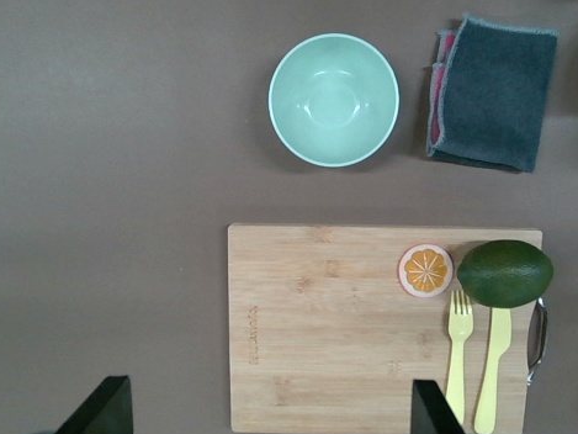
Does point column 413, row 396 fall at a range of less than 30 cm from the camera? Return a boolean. True
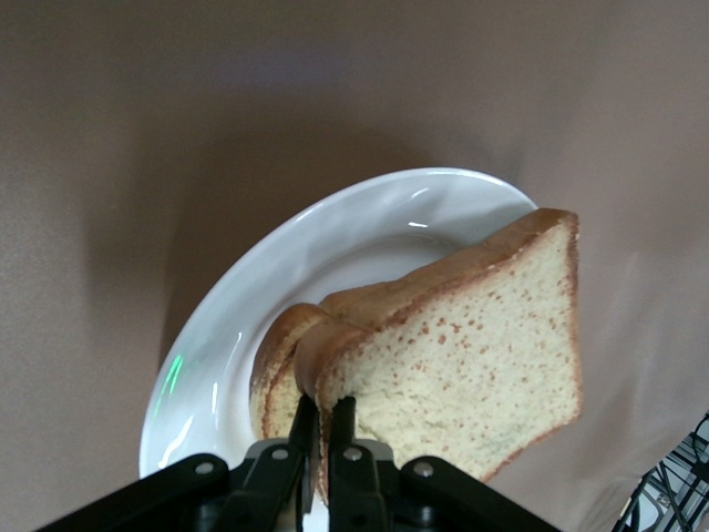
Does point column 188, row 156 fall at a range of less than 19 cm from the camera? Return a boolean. True
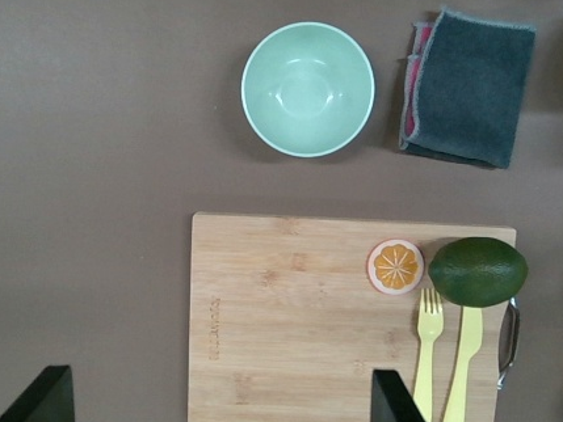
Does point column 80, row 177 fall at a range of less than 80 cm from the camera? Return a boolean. True
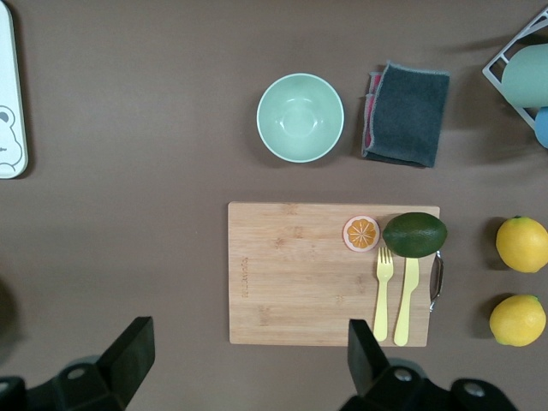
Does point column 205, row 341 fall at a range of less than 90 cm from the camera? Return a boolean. True
